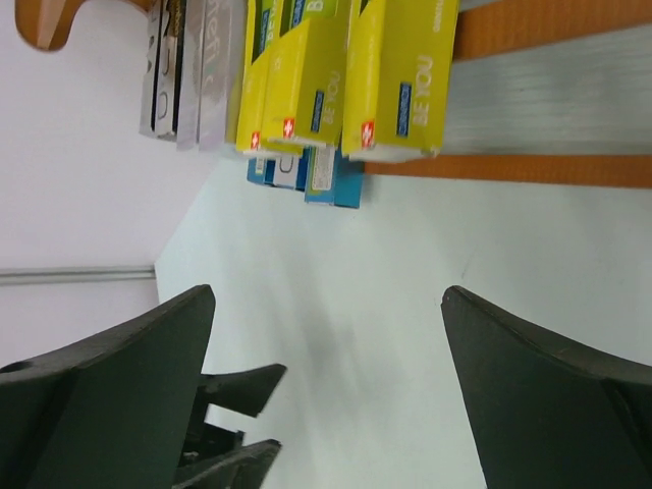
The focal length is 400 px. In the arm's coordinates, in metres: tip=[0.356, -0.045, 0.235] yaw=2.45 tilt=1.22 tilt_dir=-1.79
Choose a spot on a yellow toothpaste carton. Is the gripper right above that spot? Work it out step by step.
Yellow toothpaste carton: at (399, 60)
Where the gripper would land: (562, 288)
Error right in the image ~ 0.017 m (measured parallel to the ground, though from here the point appears left of the landing spot)
Error up in the image ~ 0.093 m
Image right, in the arm's axes = (cos(yaw), sin(yaw)) = (cos(2.45), sin(2.45)) = (-0.770, 0.638)
Image up, in the arm's axes = (-sin(yaw), cos(yaw)) = (-0.638, -0.770)
Move = error right * image right + error up * image up = 0.017 * (-0.770, 0.638) + 0.093 * (-0.638, -0.770) = (-0.072, -0.061) m
Target = tip + move = (0.356, -0.045) + (-0.072, -0.061) = (0.284, -0.106) m
Length of the move = sqrt((-0.072)**2 + (-0.061)**2) = 0.094 m
Lined up (within 0.02 m)? 0.094 >= 0.02, so no
